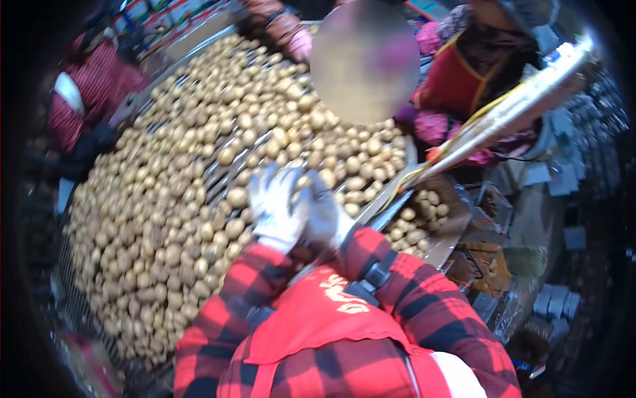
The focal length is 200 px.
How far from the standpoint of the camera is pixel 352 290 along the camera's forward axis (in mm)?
342

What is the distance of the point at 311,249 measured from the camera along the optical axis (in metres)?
0.528

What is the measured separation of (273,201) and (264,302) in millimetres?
176

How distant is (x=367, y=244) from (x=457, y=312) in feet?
0.627

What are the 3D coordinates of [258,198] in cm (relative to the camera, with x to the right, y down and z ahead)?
(-12.4, -2.1, 34.4)

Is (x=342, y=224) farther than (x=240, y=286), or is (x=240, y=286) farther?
(x=342, y=224)

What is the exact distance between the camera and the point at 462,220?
0.711 metres

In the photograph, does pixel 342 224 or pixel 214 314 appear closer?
pixel 214 314

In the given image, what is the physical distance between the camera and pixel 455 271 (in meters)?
0.916

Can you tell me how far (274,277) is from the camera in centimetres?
32.6

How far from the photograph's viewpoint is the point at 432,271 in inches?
12.65

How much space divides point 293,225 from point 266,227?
0.153ft

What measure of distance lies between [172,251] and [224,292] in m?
0.249

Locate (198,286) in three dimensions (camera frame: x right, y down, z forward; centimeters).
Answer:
(-33.8, 19.4, 42.2)

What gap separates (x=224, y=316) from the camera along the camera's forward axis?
27.1 centimetres

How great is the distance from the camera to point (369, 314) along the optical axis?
0.731 ft

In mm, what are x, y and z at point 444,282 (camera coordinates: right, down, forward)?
(197, 121, 293)

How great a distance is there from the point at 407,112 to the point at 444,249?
0.507m

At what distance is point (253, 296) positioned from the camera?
0.302 metres

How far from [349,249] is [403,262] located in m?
0.099
